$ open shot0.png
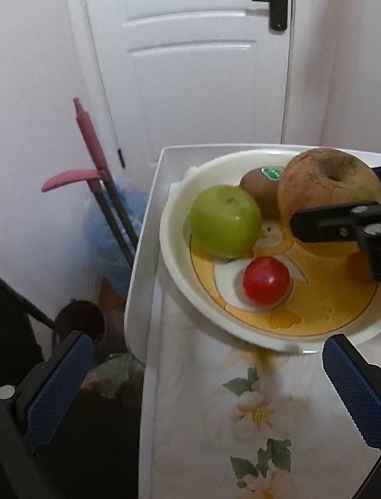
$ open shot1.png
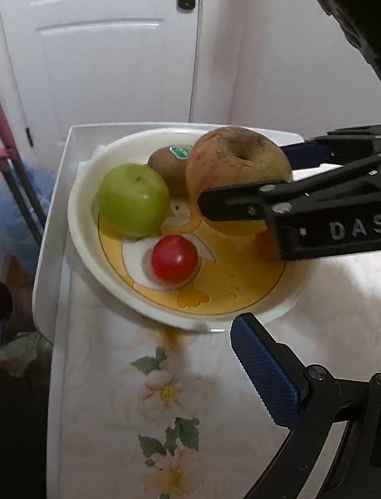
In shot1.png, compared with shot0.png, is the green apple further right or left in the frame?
left
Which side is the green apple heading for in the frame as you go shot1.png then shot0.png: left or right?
right
